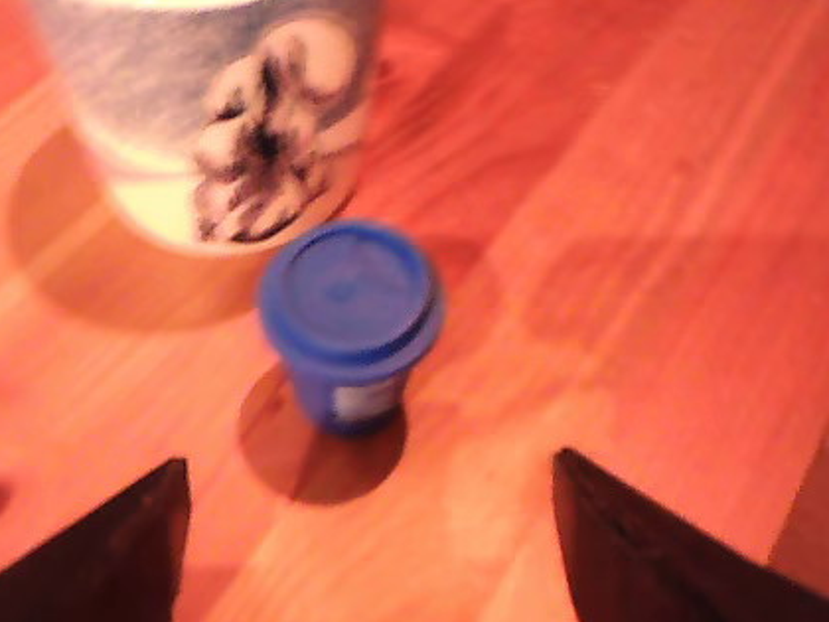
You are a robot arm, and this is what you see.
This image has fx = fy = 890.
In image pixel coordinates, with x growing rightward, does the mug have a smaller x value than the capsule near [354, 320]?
yes
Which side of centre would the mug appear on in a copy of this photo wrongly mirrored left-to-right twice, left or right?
left
